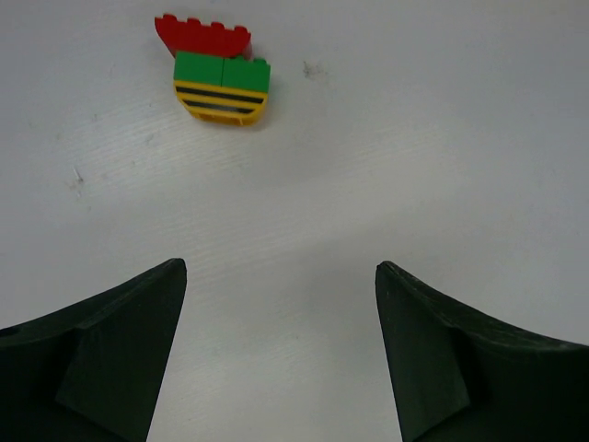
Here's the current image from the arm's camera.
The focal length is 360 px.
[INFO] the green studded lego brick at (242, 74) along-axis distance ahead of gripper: 149 millimeters.
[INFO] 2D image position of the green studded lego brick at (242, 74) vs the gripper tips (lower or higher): Higher.
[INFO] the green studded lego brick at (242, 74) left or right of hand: Left.
